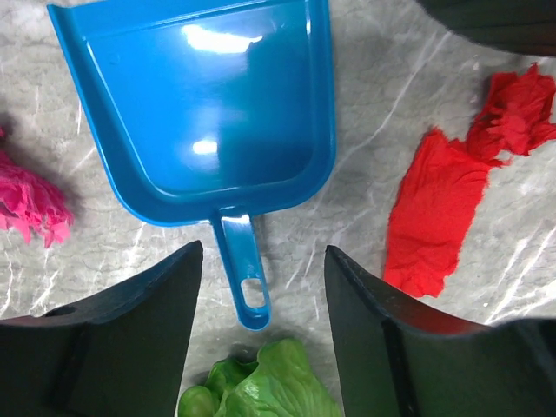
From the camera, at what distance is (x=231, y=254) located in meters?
0.187

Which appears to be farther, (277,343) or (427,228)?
(277,343)

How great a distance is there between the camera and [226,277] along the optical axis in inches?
8.73

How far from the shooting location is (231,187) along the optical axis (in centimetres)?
19.5

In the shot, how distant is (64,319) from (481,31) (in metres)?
0.199

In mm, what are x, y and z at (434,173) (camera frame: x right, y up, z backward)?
(87, 21, -186)

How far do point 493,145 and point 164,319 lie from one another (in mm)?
167

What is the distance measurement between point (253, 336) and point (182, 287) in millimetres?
139

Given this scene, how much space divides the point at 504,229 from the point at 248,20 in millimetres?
188

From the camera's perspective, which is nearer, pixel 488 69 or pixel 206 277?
pixel 488 69

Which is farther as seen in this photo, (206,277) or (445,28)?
(206,277)

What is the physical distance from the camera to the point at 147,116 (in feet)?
0.587

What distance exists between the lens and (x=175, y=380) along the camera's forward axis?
11.3cm

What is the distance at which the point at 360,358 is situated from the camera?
3.30 inches

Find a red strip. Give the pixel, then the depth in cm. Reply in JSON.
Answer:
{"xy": [434, 217], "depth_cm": 19.7}

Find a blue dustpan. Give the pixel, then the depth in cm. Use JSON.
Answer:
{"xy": [208, 113], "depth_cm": 17.8}

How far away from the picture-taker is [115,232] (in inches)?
8.27

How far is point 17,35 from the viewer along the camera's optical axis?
167 millimetres

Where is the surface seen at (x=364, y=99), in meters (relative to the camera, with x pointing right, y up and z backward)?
(0.045, 0.058, -0.176)
